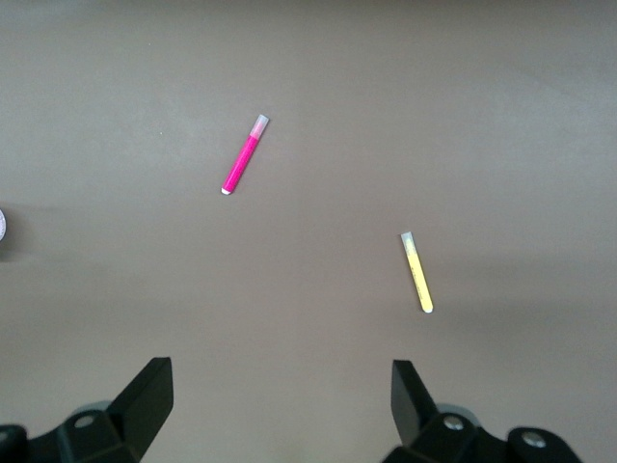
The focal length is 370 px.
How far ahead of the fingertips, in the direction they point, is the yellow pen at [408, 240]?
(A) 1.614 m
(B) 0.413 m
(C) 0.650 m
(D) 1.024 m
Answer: B
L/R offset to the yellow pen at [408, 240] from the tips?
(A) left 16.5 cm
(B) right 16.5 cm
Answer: B
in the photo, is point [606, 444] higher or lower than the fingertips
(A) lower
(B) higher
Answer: A
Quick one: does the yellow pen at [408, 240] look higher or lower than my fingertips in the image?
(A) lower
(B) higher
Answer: B
